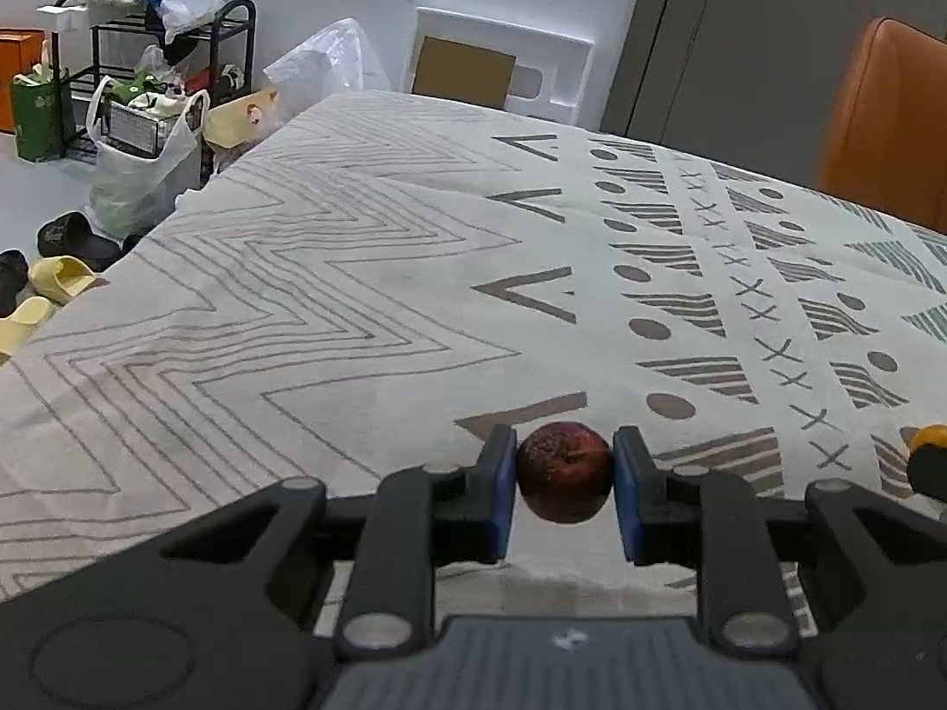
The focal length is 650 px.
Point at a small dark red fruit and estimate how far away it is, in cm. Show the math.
Pixel: (563, 459)
Endpoints: (565, 422), (565, 522)
Span in pixels = 522 - 422 = 100 px
True span ≈ 2.1 cm
Depth = focal length * true span / span in pixels = 650 * 2.1 / 100 = 13.7 cm
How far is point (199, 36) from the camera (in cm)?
140.7
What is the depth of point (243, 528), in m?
0.081
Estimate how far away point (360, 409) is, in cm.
19.6
